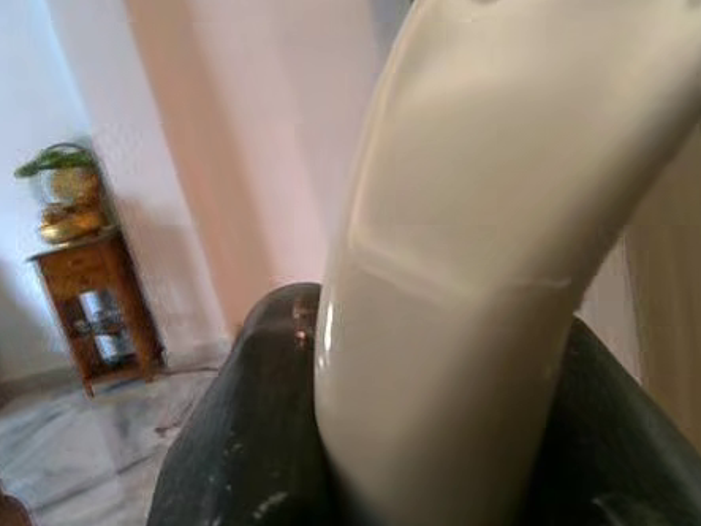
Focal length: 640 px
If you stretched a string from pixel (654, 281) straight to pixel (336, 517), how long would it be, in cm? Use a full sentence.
Pixel (654, 281) and pixel (336, 517) are 101.0 cm apart.
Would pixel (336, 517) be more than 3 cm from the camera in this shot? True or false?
True
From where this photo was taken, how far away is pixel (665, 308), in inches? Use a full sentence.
From where the picture was taken, pixel (665, 308) is about 38.5 in away.
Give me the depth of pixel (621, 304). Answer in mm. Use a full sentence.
Pixel (621, 304) lies at roughly 1022 mm from the camera.
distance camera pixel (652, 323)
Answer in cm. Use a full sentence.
The z-distance from the camera to pixel (652, 323) is 98.5 cm.
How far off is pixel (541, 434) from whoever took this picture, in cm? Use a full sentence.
Pixel (541, 434) appears at a camera distance of 6.0 cm.
